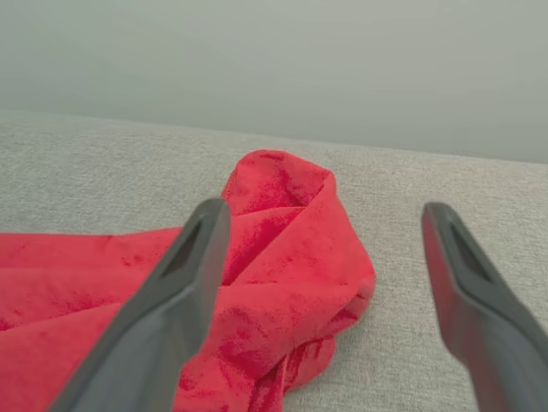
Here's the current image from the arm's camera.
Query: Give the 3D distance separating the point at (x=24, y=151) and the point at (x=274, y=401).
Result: approx 27.2 centimeters
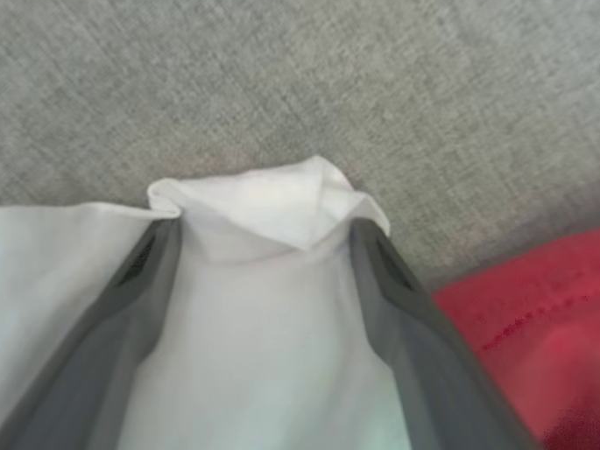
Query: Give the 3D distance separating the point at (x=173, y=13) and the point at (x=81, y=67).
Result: approx 1.9 centimeters
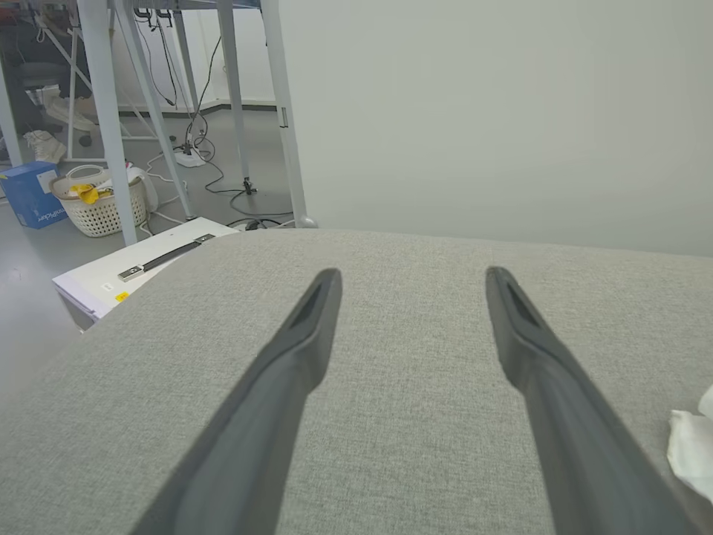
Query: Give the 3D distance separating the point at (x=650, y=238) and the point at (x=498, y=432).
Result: approx 51.6 centimeters
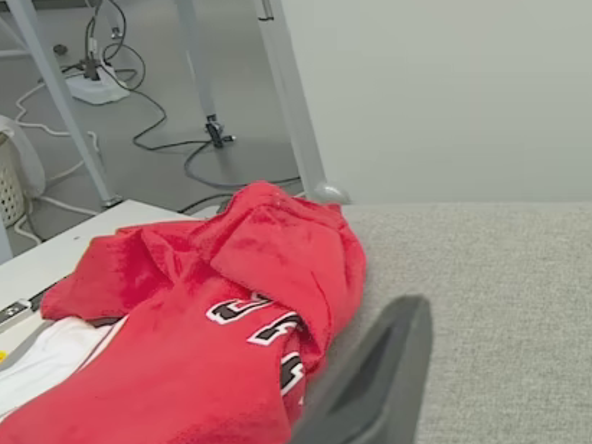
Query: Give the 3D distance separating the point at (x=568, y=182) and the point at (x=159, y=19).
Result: approx 215.7 centimeters
